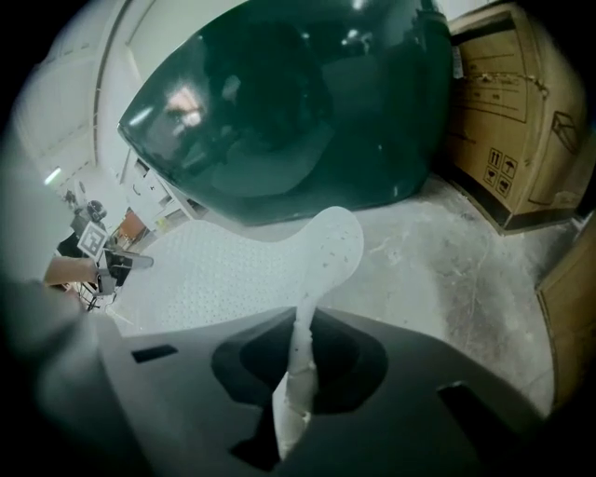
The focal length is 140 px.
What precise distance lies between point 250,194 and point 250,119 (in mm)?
204

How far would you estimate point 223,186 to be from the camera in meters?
0.370

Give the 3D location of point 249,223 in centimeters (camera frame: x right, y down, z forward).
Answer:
(-20.9, -5.7, 52.2)

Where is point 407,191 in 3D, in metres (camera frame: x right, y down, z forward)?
(0.307, -0.136, 0.347)

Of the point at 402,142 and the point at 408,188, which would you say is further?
the point at 408,188

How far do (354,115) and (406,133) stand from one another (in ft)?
0.402

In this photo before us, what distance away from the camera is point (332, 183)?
34.3cm

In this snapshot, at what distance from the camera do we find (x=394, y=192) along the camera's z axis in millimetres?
346

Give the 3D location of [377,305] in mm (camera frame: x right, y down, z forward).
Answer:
(133, 120, 219)

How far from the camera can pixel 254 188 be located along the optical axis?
370 millimetres

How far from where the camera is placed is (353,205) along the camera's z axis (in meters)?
0.397

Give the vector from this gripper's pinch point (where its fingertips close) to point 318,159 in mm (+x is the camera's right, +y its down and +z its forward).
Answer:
(41, -229, 186)

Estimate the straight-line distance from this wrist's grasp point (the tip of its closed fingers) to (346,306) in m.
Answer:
0.170

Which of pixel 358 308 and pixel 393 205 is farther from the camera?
pixel 393 205

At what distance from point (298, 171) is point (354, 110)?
0.180 meters

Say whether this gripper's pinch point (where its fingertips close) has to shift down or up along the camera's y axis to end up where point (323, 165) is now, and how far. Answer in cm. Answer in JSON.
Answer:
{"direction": "up", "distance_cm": 22.1}

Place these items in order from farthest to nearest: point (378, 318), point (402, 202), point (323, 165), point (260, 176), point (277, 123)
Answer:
point (402, 202) > point (260, 176) > point (323, 165) > point (277, 123) > point (378, 318)

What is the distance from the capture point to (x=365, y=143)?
25.1cm

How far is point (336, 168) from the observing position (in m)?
0.306

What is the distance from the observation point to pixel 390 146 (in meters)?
0.248

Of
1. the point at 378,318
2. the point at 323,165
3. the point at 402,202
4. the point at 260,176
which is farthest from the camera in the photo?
the point at 402,202

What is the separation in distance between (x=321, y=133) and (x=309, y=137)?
2.6cm

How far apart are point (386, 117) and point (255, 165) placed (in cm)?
30.7

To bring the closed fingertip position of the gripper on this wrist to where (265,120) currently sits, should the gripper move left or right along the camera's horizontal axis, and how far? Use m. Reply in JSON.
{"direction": "left", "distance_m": 0.067}

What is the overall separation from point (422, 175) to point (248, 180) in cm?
49.0

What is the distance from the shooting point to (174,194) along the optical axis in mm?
810

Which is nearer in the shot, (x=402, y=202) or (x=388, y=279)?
(x=388, y=279)
